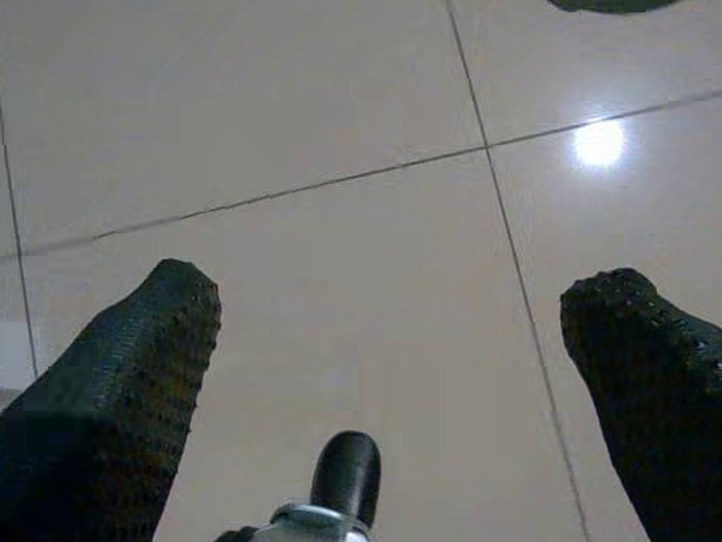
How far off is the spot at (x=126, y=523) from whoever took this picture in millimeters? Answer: 67mm
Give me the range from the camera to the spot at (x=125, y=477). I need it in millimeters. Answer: 65mm
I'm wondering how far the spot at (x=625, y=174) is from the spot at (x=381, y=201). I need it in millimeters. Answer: 300mm
